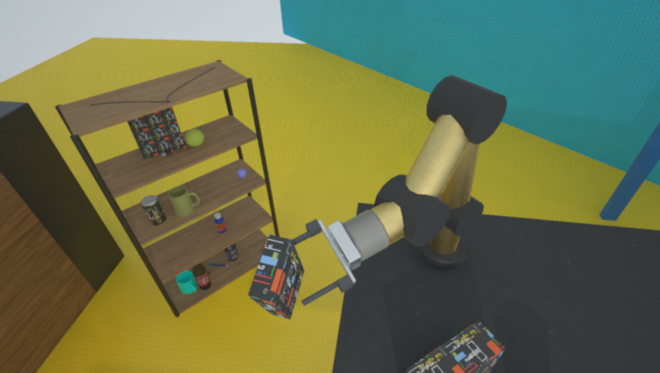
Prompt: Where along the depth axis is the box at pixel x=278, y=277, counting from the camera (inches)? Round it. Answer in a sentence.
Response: From the lens, the box at pixel x=278, y=277 is about 20 in away.

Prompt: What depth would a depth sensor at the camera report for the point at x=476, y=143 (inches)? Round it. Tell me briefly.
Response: The point at x=476, y=143 sits 25 in from the camera.

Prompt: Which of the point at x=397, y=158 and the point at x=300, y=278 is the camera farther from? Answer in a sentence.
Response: Of the point at x=397, y=158 and the point at x=300, y=278, the more distant from the viewpoint is the point at x=397, y=158.

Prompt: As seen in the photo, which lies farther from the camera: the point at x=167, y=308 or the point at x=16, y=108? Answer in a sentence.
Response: In terms of distance to the camera, between the point at x=167, y=308 and the point at x=16, y=108 the larger belongs to the point at x=167, y=308.

